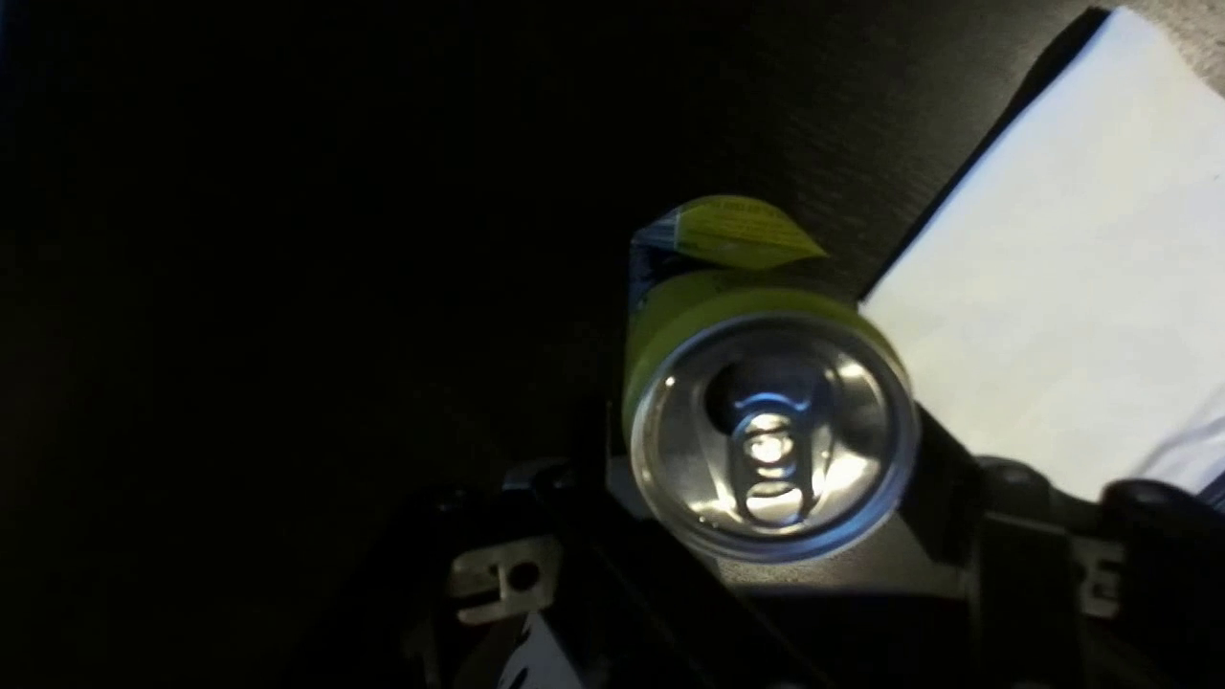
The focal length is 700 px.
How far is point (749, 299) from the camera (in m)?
0.148
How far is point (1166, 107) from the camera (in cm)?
23.6
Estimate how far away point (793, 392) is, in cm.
14.8
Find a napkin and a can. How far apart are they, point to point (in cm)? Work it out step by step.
Napkin: at (1044, 304), depth ≈ 26.2 cm
Can: at (771, 417), depth ≈ 15.0 cm
Offset in the image plane ≈ 13.0 cm
Depth offset = 26.2 − 15.0 = 11.2 cm
Distance = √(offset in the image plane² + depth offset²) = √(13.0² + 11.2²) = 17.2 cm
